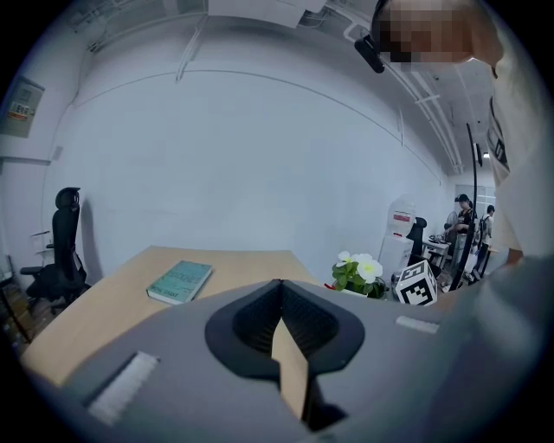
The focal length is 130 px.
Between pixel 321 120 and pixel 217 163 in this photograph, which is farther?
pixel 321 120

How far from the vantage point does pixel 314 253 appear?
42.29 inches

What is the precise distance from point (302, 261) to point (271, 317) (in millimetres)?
1030

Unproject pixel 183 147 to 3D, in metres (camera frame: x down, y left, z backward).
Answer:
(-0.480, 0.633, -0.685)

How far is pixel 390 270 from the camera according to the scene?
1.220 m

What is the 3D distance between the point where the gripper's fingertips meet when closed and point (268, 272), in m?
0.557

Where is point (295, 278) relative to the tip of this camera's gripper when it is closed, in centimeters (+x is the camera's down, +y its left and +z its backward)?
(22.7, -7.2, -48.7)

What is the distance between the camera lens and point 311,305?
0.066m

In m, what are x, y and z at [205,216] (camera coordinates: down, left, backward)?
(-0.022, 0.486, -0.800)

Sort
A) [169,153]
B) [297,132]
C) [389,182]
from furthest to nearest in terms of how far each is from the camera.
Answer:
[389,182], [297,132], [169,153]

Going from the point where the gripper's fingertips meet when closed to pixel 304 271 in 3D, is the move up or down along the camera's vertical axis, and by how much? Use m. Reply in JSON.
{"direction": "down", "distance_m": 0.223}

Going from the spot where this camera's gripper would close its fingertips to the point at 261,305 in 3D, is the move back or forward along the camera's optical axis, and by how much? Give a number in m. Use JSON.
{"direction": "back", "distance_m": 0.036}

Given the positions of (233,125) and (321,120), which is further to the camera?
(321,120)

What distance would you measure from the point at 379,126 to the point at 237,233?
1.852m

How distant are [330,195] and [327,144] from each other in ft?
1.393

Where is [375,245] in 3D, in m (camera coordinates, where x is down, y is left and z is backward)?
(0.294, -1.119, -1.313)

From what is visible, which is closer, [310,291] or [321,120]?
[310,291]

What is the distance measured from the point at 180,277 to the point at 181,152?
76.6 cm

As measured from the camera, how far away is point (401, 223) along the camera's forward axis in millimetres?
1179

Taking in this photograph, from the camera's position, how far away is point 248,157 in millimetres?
810

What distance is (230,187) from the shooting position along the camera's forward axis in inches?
32.05

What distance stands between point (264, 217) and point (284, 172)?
34.8 centimetres

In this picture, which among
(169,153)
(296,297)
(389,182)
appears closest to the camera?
(296,297)

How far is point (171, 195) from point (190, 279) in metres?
0.607

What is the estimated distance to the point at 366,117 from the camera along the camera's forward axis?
1.016 m

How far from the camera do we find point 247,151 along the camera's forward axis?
80.3 centimetres

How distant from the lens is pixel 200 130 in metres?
0.694
